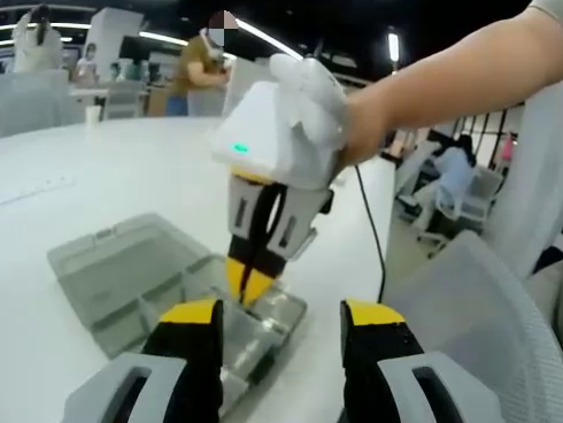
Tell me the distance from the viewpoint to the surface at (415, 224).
2.58 m
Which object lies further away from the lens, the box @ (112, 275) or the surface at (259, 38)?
the surface at (259, 38)
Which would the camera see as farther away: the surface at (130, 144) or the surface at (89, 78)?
the surface at (89, 78)
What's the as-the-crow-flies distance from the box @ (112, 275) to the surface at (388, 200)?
0.78 m
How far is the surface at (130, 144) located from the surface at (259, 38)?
4.31 m
